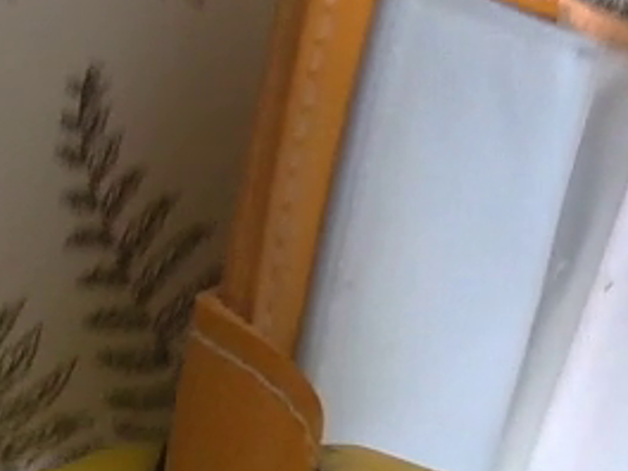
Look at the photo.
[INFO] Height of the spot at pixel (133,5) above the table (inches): 0.0
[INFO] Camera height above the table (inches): 3.3
